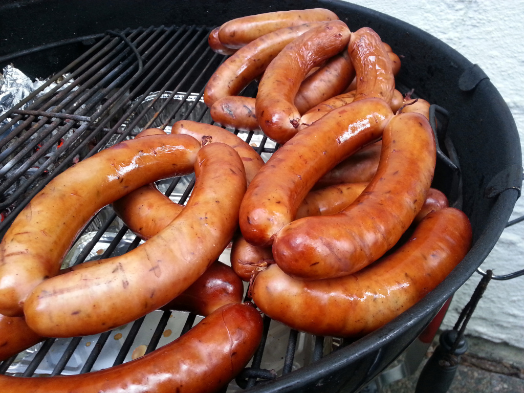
1. How far away from the viewer does the browned sausage link @ (149, 260) sit? Tell me briefly.
The browned sausage link @ (149, 260) lies at roughly 28.6 centimetres from the camera.
